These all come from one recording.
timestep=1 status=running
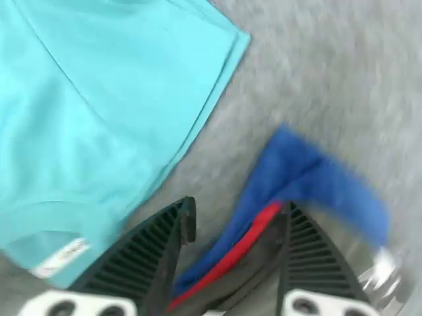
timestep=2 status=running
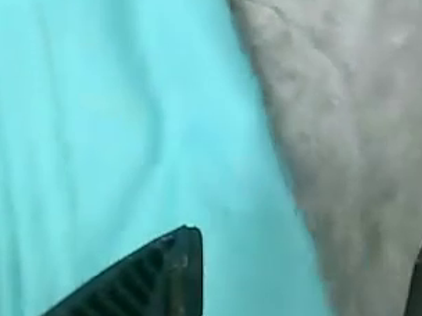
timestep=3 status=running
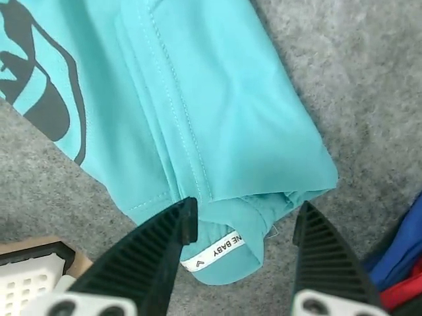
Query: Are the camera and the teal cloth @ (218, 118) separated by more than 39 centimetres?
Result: No.
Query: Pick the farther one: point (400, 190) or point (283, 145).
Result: point (400, 190)
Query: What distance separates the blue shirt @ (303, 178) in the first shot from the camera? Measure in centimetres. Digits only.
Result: 22.9
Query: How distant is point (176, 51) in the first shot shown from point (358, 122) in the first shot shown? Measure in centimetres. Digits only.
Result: 16.5
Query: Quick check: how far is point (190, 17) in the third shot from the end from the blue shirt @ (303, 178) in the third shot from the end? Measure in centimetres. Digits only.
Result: 14.2
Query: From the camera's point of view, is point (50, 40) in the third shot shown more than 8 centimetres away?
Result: Yes.
